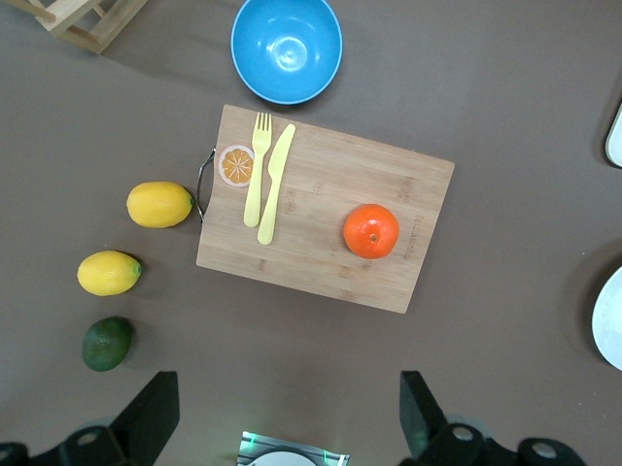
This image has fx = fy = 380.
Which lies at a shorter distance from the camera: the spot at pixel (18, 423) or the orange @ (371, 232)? The orange @ (371, 232)
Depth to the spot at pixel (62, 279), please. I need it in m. Approx. 0.586 metres
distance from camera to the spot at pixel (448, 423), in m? Approx. 0.116 metres
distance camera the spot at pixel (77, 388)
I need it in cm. Approx. 63.7 centimetres
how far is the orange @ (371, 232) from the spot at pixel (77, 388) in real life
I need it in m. Approx. 0.567 metres
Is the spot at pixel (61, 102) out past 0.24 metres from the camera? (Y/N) Y
